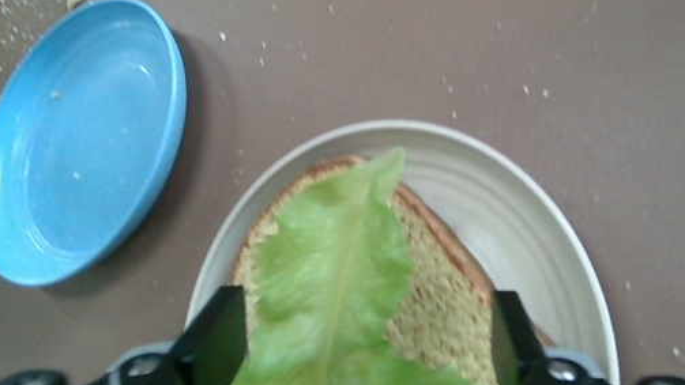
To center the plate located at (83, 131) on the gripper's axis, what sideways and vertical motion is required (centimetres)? left by 22.2 centimetres, up by 2.6 centimetres
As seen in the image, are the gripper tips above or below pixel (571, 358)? above
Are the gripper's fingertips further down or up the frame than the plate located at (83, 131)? down
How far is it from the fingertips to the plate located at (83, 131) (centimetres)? 31.6 centimetres
